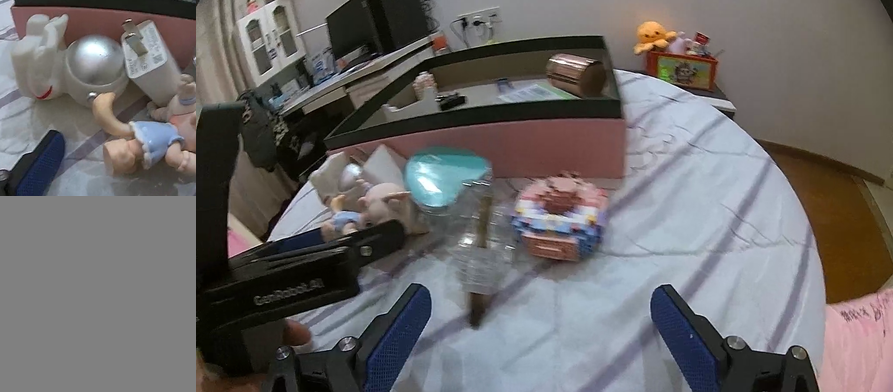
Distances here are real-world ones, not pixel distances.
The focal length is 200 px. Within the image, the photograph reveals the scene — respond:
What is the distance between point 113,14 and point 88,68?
0.038 metres

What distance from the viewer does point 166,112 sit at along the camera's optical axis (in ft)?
0.353

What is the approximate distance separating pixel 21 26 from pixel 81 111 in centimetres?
7.5

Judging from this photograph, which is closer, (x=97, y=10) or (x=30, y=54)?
(x=30, y=54)

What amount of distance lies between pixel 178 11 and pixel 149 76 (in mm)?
50

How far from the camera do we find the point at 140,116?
0.428ft

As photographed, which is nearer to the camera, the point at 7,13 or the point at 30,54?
the point at 30,54

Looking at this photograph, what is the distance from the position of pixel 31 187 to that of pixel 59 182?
0.091 feet

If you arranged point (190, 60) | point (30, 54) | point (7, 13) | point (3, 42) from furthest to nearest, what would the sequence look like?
point (7, 13) → point (3, 42) → point (190, 60) → point (30, 54)

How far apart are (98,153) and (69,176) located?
0.022 metres

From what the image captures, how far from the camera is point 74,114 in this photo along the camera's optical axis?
131 mm

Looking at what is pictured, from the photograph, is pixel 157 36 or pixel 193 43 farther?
pixel 193 43

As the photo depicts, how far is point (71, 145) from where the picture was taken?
12.0 cm

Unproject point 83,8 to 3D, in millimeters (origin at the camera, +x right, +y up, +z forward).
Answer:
(-11, 55, 119)

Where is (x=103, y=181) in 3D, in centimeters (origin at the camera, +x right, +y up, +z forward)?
(0.1, -4.7, 10.8)

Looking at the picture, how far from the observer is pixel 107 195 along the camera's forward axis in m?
0.103

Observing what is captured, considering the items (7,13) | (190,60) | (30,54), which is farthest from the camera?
(7,13)

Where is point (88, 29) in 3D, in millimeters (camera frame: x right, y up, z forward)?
(-8, 45, 132)

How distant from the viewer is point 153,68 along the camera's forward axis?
99 mm

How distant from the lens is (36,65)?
3.98 inches

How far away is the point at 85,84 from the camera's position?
11.0cm

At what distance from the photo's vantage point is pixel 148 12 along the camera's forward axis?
116 millimetres

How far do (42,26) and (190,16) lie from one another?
0.299 ft
